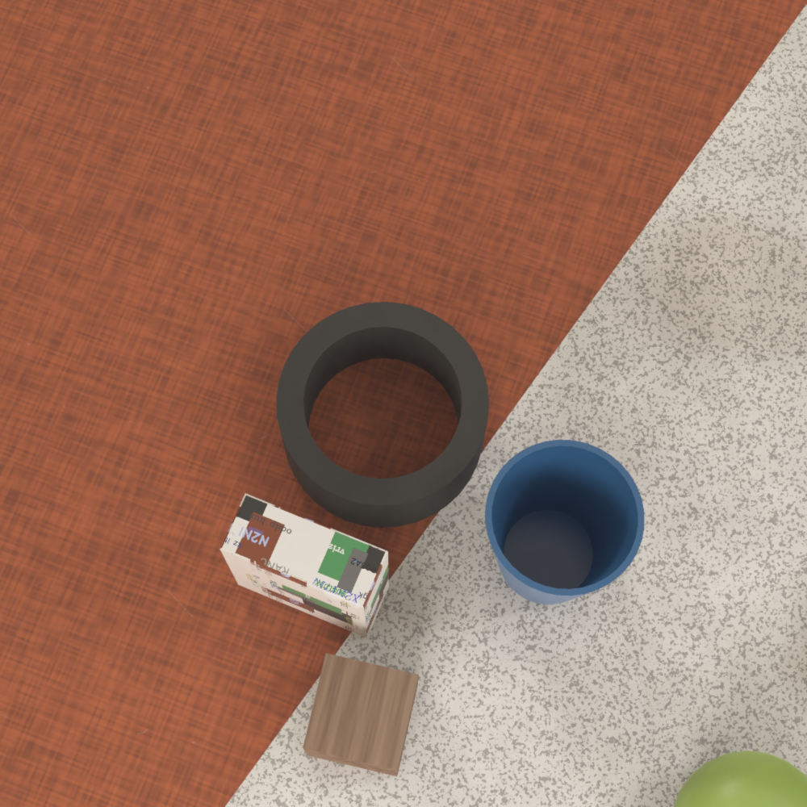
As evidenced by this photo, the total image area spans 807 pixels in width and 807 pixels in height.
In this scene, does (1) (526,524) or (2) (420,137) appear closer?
(1) (526,524)

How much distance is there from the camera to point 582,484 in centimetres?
75.7

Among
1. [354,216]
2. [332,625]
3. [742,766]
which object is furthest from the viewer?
[354,216]

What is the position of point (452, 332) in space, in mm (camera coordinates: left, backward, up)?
(-24, -777, 35)

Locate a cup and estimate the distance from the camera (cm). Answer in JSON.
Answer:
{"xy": [563, 520], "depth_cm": 79.5}

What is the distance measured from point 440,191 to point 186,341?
156mm

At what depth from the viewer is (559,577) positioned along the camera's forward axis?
787mm

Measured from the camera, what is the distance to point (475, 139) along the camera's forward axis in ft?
2.823

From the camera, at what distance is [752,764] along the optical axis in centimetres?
71.2

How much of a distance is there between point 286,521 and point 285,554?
15 mm

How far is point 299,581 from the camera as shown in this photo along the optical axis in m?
0.702

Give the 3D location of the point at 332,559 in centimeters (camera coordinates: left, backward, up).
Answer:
(3.1, -70.4, -6.9)

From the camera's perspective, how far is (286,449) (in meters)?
0.764

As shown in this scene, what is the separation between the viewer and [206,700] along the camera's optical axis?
773 mm

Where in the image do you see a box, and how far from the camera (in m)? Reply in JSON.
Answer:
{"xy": [307, 565], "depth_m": 0.703}

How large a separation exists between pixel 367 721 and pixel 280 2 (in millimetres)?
401

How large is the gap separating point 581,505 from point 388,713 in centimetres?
14.0

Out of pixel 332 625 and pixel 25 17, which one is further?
pixel 25 17

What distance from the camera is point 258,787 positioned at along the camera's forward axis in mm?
761
